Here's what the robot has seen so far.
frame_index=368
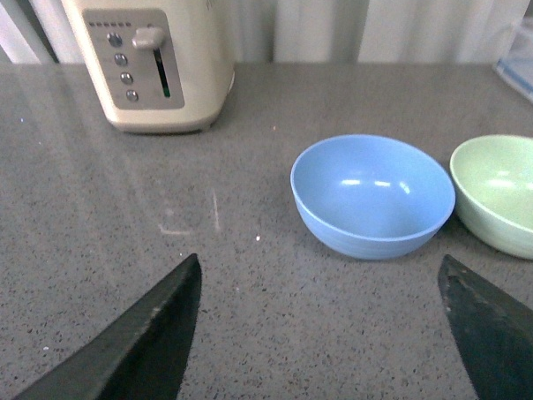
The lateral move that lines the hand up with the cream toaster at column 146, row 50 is 0.151 metres to the left.
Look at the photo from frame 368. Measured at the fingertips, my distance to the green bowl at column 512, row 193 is 0.320 metres.
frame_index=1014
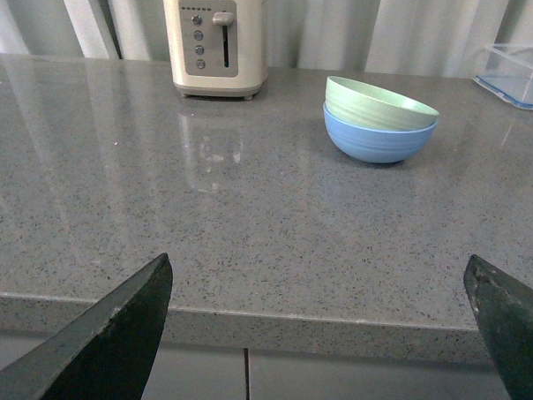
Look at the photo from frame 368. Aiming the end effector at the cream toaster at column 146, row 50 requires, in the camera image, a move up.
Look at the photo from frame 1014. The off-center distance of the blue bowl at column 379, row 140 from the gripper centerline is 0.095 metres to the right.
